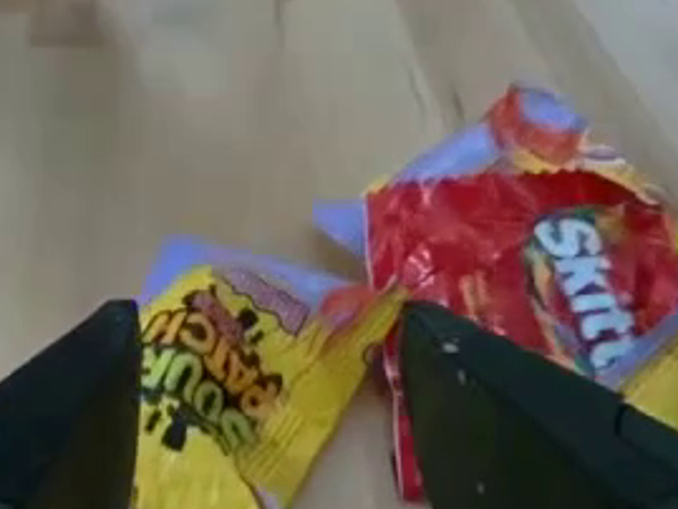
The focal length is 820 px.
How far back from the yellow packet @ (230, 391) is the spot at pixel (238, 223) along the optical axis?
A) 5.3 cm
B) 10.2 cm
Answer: A
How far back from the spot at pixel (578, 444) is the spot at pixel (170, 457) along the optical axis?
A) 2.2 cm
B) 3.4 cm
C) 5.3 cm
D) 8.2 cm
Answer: D
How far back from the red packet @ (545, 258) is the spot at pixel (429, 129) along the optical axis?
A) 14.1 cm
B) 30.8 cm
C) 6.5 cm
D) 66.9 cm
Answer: C
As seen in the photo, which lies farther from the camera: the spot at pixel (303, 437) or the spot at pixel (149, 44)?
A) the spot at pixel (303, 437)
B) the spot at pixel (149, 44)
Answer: B
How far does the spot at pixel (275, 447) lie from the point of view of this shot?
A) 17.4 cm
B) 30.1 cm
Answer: A
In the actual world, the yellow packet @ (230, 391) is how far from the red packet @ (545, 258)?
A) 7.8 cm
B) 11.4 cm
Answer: A
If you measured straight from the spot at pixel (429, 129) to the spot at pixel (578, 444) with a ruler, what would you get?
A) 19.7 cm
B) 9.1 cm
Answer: A
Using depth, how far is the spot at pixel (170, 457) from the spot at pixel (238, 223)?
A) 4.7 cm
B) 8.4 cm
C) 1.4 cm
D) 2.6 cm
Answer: B
